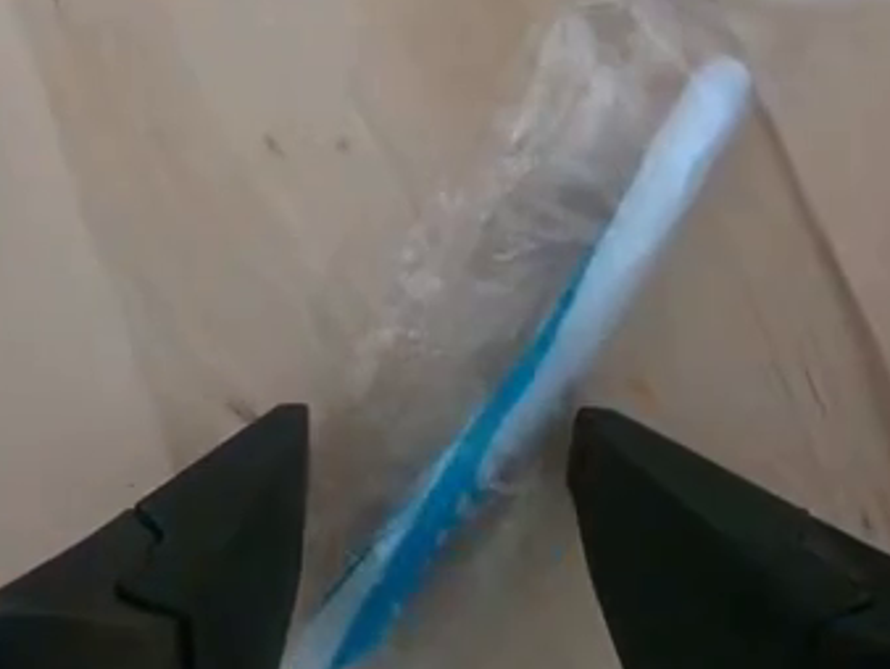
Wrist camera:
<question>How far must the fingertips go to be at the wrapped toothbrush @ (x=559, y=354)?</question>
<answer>Around 0.016 metres to the wrapped toothbrush @ (x=559, y=354).</answer>
